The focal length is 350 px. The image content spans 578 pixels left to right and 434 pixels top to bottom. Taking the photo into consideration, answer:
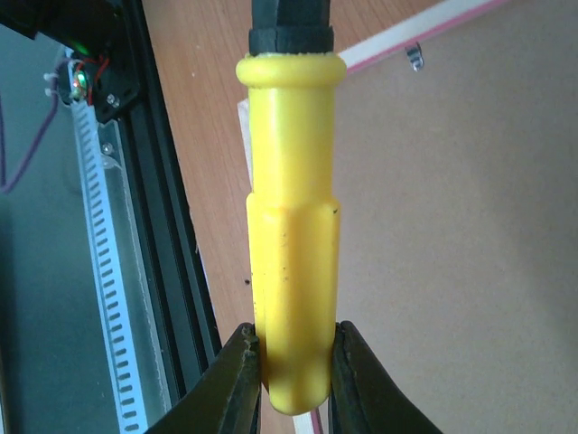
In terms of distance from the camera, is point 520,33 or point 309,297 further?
point 520,33

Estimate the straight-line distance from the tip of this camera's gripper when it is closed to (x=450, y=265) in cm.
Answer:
14.3

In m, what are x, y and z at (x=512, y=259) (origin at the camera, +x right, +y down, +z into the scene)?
(0.122, 0.024, 0.191)

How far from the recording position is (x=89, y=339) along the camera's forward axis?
14.00 inches

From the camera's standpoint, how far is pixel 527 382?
182 mm

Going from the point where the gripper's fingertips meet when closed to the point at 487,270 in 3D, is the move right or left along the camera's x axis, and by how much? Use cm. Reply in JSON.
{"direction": "right", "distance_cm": 10.9}

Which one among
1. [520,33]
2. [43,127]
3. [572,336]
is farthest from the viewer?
[43,127]

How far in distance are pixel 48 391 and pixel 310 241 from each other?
446mm

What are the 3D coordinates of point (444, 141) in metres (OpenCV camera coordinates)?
(0.095, -0.045, 0.213)

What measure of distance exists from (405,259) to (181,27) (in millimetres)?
307

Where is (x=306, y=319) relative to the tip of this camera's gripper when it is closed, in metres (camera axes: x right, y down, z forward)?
(0.002, -0.010, -0.020)

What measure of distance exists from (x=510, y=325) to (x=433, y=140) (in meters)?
0.113

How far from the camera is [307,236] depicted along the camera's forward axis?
0.230 ft

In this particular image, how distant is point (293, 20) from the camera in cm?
6.1

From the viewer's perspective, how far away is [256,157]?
2.74 inches

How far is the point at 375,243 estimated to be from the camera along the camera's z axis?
0.226 metres

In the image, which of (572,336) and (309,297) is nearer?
(309,297)

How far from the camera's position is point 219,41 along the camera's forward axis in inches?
12.69

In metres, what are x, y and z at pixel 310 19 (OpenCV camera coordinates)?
(0.004, -0.034, 0.061)

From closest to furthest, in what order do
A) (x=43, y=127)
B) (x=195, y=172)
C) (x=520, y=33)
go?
1. (x=520, y=33)
2. (x=195, y=172)
3. (x=43, y=127)

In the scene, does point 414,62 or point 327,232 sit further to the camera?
point 414,62

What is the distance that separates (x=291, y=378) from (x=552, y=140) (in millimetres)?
194

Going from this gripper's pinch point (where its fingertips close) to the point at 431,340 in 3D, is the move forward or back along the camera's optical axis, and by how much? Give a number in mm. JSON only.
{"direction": "forward", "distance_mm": 109}

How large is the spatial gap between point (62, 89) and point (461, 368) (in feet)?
1.642

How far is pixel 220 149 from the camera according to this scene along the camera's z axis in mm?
306

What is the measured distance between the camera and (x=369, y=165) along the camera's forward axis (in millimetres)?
234

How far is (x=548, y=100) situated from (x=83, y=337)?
435 millimetres
